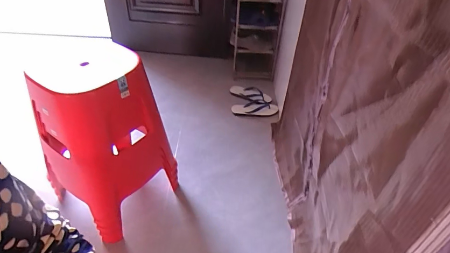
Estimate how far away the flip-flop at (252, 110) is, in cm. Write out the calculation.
Endpoints: (231, 109), (278, 109)
True span ≈ 26.5 cm
Span in the image = 278 - 231 = 47 px
Focal length ≈ 310 px
Distance = focal length * true span / span in the image = 310 * 26.5 / 47 = 174.8 cm
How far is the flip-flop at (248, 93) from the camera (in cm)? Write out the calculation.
Endpoints: (229, 91), (270, 96)
True span ≈ 23.7 cm
Span in the image = sqrt((270 - 229)^2 + (96 - 91)^2) = 41 px
Distance = focal length * true span / span in the image = 310 * 23.7 / 41 = 179.2 cm
